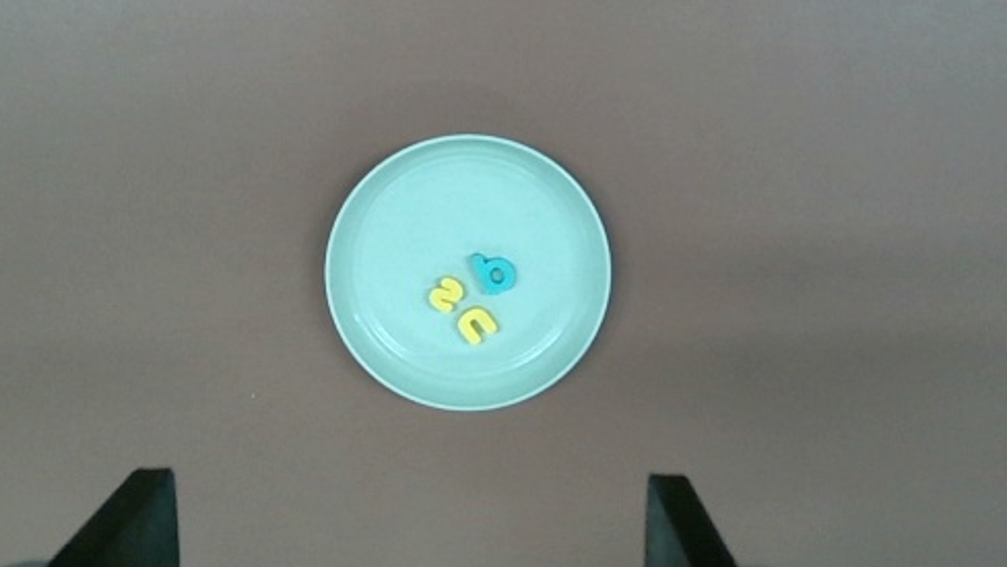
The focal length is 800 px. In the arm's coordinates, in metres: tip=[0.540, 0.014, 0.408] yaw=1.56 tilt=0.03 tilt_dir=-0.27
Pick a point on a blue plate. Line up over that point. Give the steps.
Blue plate: at (469, 264)
Going straight down, the gripper lands at: (454, 204)
Offset right in the picture ≈ 0.009 m
Offset up in the picture ≈ -0.044 m
Picture right, in the arm's axes = (cos(yaw), sin(yaw)) = (cos(1.56), sin(1.56)) = (0.011, 1.000)
Picture up, in the arm's axes = (-sin(yaw), cos(yaw)) = (-1.000, 0.011)
Move = offset right × picture right + offset up × picture up = 0.009 × (0.011, 1.000) + (-0.044) × (-1.000, 0.011) = (0.044, 0.009) m
New position = tip + move = (0.540, 0.014) + (0.044, 0.009) = (0.584, 0.023) m
Length of the move = √(0.044² + 0.009²) = 0.045 m
Lined up to begin with (within 0.02 m)? 0.045 ≥ 0.02, so no
